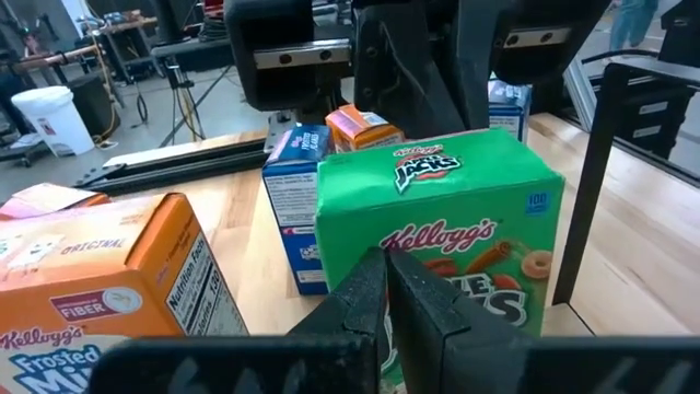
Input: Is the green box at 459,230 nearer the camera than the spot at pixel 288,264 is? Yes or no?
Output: yes
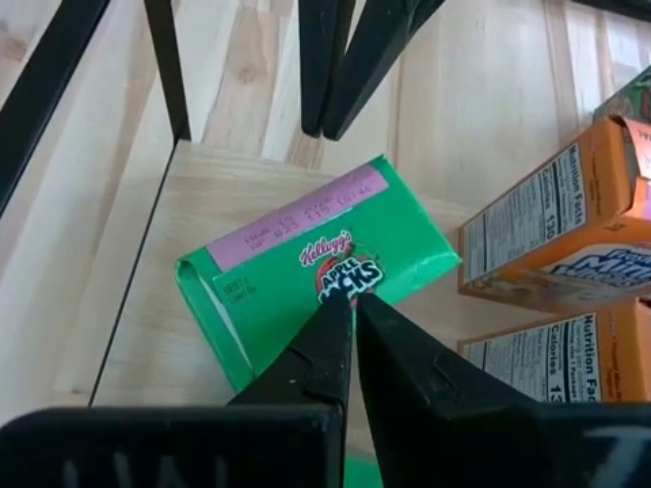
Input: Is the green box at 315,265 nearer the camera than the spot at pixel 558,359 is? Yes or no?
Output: yes
